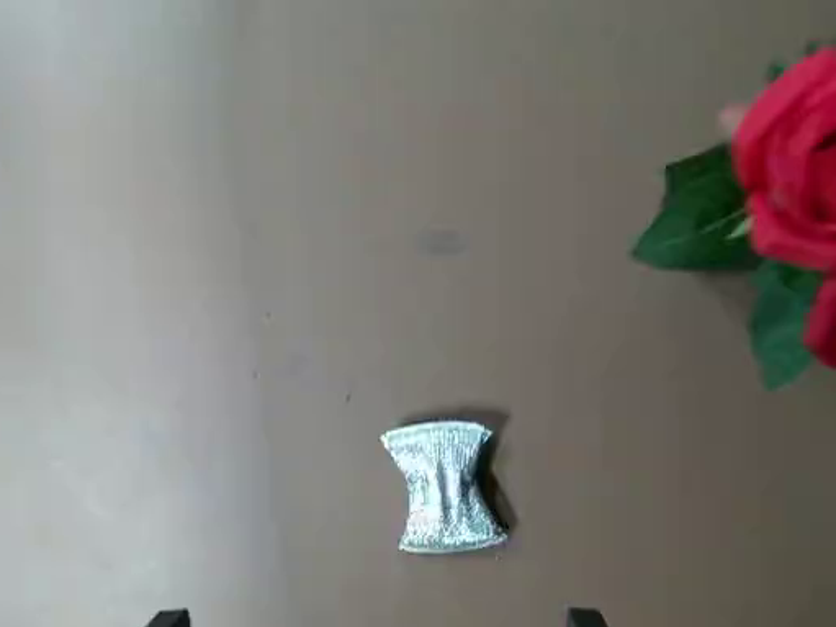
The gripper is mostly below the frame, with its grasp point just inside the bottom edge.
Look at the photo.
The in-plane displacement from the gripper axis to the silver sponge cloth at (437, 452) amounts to 23 millimetres to the right and 40 millimetres down.
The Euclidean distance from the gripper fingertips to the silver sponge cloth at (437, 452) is 386 millimetres.
